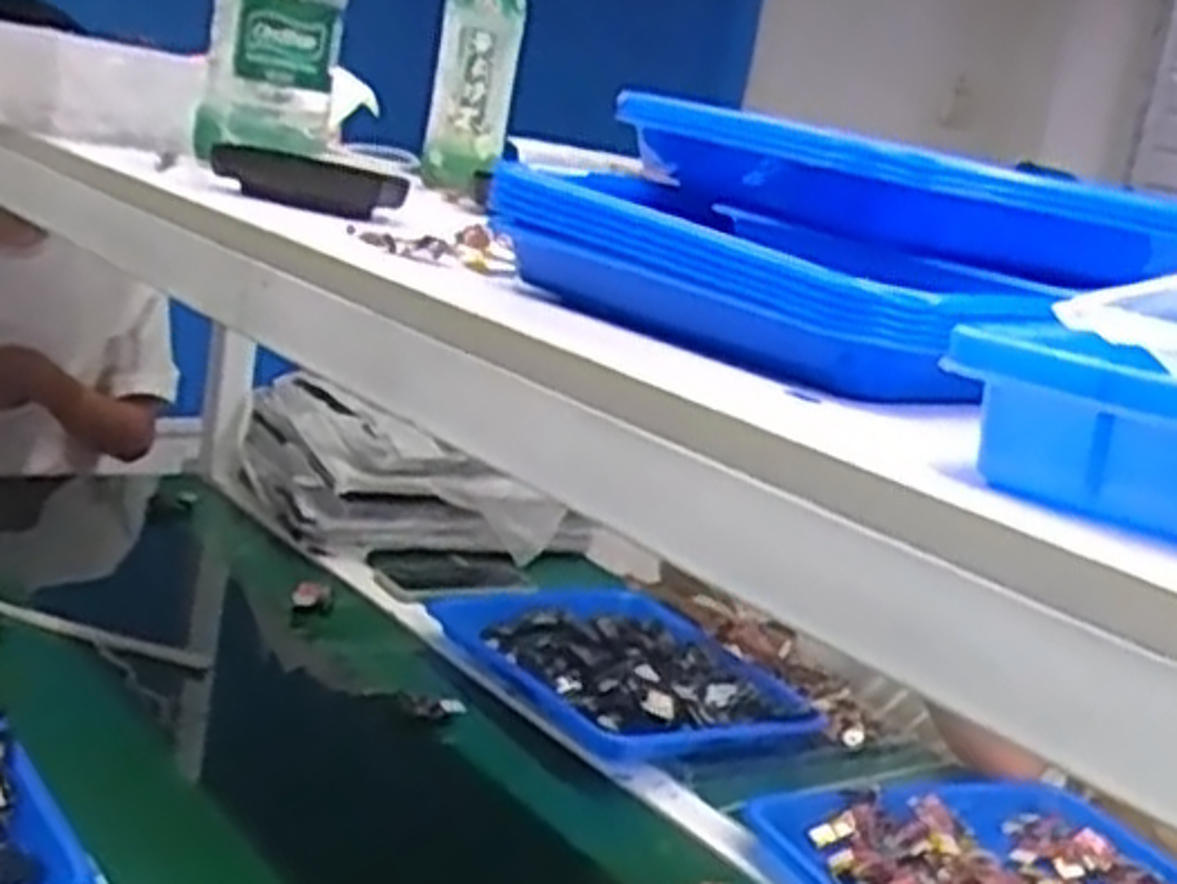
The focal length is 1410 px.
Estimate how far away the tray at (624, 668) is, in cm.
131.4
